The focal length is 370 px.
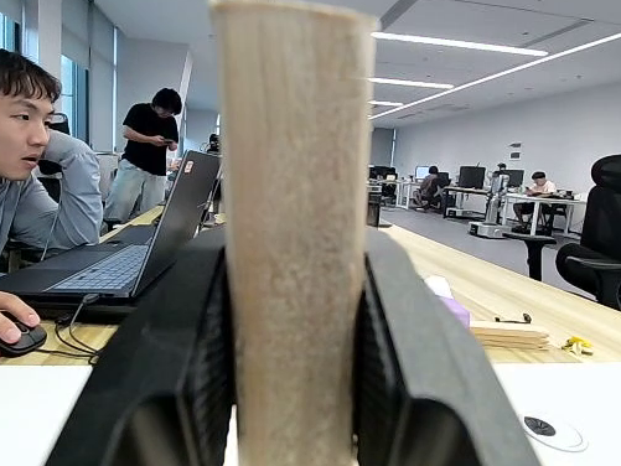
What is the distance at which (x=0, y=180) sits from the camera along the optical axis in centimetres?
74.8

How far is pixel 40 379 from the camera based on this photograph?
393 millimetres

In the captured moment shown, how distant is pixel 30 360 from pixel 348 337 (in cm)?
51.1

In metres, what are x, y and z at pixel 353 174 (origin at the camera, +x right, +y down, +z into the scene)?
(0.007, -0.010, 0.061)

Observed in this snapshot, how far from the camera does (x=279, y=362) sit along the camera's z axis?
67 millimetres

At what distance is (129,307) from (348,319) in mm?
542

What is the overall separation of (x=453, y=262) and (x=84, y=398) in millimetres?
1206

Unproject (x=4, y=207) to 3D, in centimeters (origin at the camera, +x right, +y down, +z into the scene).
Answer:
(-64.8, -5.3, 76.9)

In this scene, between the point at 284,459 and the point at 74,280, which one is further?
the point at 74,280

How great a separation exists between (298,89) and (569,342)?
71.7cm

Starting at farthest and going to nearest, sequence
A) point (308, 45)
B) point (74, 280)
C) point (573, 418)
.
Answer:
1. point (74, 280)
2. point (573, 418)
3. point (308, 45)

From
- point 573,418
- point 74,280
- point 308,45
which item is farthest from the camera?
point 74,280

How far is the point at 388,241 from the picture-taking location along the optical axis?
7.8cm

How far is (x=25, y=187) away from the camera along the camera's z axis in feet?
2.623

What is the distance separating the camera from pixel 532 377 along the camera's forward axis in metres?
0.497

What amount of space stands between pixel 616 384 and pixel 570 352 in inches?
4.05

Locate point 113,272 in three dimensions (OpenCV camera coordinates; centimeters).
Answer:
(-35.0, 6.9, 65.5)

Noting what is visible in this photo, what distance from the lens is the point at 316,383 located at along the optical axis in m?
0.068

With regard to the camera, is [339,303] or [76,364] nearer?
[339,303]

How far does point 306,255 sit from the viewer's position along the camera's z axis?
62 millimetres

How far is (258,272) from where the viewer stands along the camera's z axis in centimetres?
6.3

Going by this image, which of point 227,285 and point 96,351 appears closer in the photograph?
point 227,285

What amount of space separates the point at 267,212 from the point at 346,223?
0.043 ft
